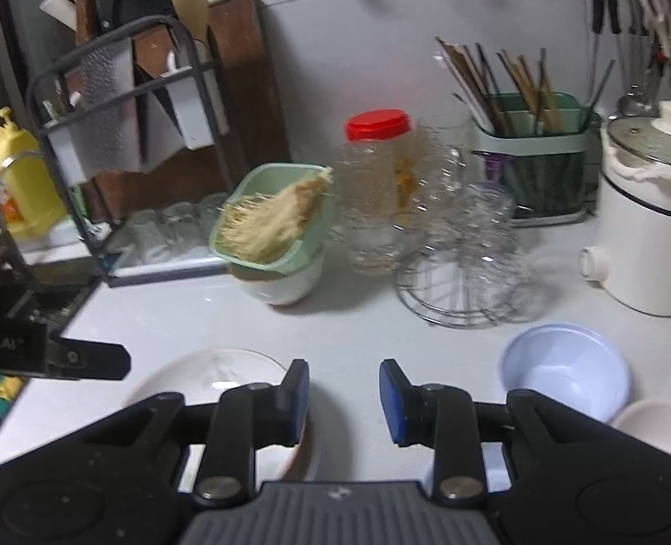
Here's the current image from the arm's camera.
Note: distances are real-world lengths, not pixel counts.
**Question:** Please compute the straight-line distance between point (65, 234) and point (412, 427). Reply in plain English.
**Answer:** Approximately 0.983 meters.

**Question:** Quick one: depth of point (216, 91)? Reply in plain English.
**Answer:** Depth: 0.460 meters.

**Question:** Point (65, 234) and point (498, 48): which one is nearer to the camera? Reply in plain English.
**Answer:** Point (498, 48) is the nearer one.

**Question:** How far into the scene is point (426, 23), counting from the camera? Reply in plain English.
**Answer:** 0.490 meters, roughly.

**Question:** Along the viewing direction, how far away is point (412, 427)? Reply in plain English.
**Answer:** Maybe 0.095 meters.

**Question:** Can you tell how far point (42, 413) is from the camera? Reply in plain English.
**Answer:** Looks like 0.402 meters.

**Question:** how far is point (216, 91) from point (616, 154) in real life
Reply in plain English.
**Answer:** 0.461 meters or so.

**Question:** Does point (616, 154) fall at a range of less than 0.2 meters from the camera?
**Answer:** Nope.

